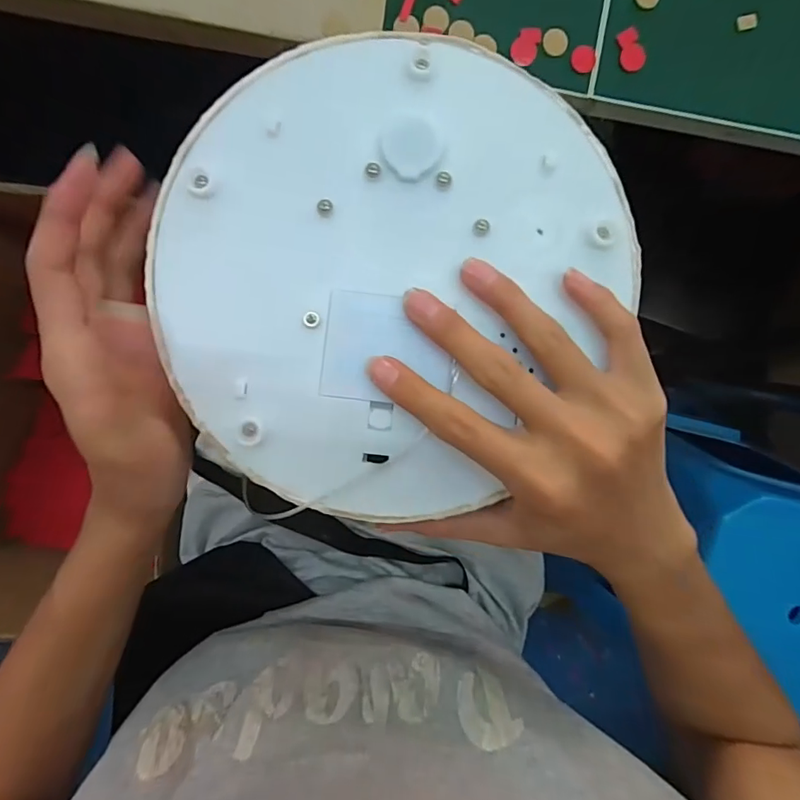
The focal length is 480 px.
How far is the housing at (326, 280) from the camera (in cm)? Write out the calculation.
Edge pixels: (146, 277), (641, 277)
Physical size ≈ 21.9 cm
Apparent size = 641 - 146 = 495 px
Distance = focal length · physical size / apparent size = 480 · 21.9 / 495 = 21.2 cm
